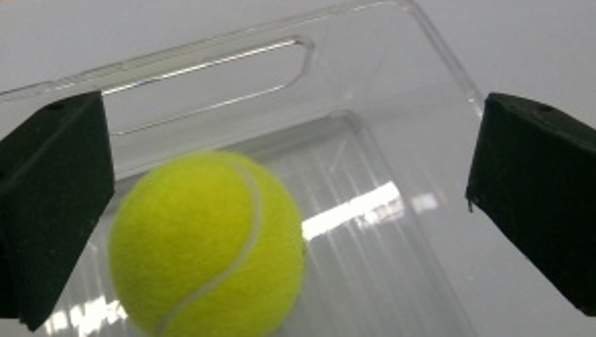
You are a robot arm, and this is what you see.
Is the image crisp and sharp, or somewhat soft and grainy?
Somewhat soft and grainy
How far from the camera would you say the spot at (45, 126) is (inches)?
Around 3 inches.
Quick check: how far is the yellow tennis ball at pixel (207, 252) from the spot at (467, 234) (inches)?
Around 5 inches.
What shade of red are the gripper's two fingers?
The gripper's fingers aren't red; they are a very dark, blackish green.
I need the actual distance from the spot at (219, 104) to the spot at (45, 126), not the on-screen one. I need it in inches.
Around 5 inches.
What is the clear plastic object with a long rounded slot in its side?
A transparent bin or tray
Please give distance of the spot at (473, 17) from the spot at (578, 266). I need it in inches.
Around 9 inches.
